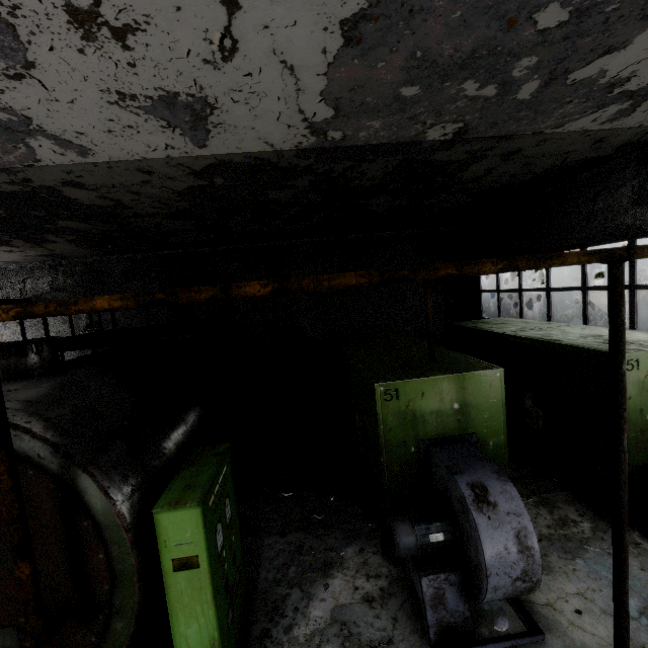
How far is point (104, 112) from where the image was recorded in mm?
4031

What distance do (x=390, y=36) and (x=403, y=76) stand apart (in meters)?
0.70

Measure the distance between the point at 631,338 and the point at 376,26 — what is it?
22.5 feet

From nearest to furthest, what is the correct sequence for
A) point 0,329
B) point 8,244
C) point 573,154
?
point 573,154
point 8,244
point 0,329

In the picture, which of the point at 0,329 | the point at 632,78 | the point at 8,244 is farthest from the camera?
the point at 0,329

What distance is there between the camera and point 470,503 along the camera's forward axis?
3.85m

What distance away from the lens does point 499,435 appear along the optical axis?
509 centimetres

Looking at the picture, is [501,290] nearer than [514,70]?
No

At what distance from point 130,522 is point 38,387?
1.96 meters

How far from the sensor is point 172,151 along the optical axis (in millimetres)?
5188

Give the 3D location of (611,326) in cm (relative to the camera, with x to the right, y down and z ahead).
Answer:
(268, 2, 303)

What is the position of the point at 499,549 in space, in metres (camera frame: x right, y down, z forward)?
(1.96, 2.52, 3.62)

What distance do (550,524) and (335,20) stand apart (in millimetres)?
7895

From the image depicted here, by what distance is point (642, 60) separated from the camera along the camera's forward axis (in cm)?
404

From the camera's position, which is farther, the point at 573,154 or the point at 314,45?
the point at 573,154

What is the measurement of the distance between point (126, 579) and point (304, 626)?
8.39 feet

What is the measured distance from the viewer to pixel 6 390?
3551 millimetres

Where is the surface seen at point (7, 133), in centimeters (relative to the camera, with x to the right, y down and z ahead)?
(-415, -251, 425)

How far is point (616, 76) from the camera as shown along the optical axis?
14.2 ft

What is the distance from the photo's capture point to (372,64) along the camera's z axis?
143 inches

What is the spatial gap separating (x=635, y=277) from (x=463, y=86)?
6.85 meters

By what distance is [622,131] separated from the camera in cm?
614

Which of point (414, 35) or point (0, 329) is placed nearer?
point (414, 35)
